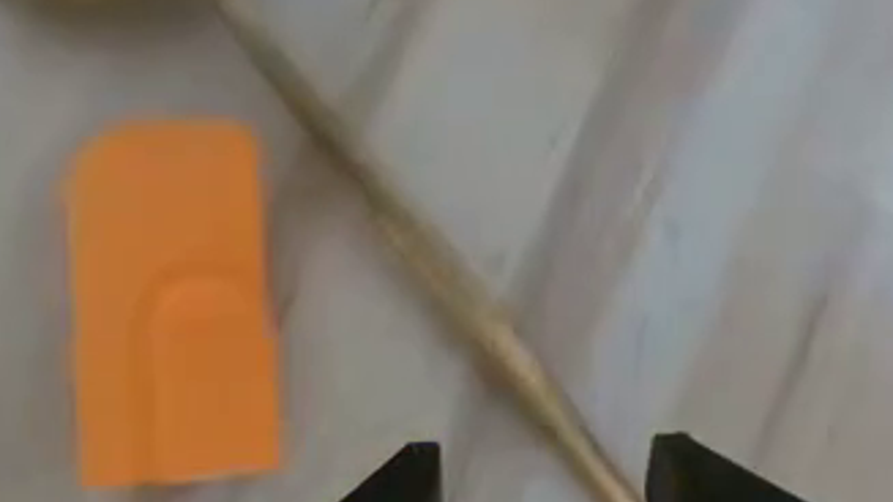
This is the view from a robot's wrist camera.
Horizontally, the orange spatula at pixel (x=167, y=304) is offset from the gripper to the left.
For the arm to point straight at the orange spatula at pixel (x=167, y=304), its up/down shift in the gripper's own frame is 0.8 cm up.
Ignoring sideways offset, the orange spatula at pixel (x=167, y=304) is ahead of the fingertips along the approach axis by 3.9 cm.
